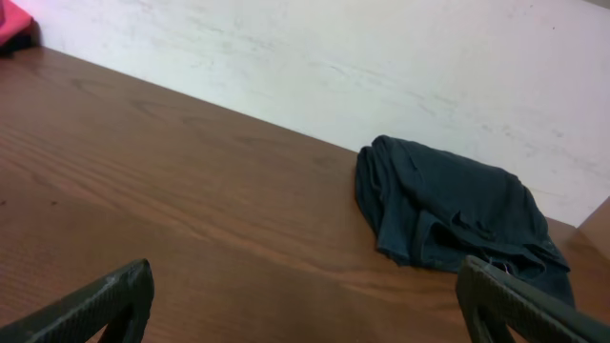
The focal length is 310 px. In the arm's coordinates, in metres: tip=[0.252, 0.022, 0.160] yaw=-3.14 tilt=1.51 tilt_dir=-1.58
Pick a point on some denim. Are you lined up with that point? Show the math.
Denim: at (448, 208)
Where the gripper would land if it went straight down: below the image
Error right in the image ~ 0.224 m
Error up in the image ~ 0.270 m
Image right, in the arm's axes = (cos(yaw), sin(yaw)) = (cos(-3.14), sin(-3.14)) = (-1.000, -0.002)
Image up, in the arm's axes = (-sin(yaw), cos(yaw)) = (0.002, -1.000)
Move = error right * image right + error up * image up = 0.224 * (-1.000, -0.002) + 0.270 * (0.002, -1.000) = (-0.223, -0.270) m
Target = tip + move = (0.252, 0.022) + (-0.223, -0.270) = (0.029, -0.248) m
Length of the move = sqrt((-0.223)**2 + (-0.270)**2) = 0.350 m
Lined up (within 0.02 m)? 0.350 >= 0.02, so no
